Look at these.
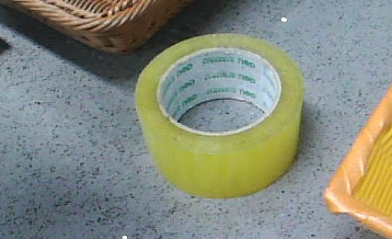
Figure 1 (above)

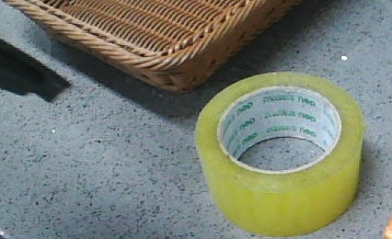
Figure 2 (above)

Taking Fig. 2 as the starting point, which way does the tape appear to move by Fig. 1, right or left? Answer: left
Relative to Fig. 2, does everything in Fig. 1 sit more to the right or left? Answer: left
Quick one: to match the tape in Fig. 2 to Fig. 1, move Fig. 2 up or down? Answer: up
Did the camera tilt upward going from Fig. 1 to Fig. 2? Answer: yes
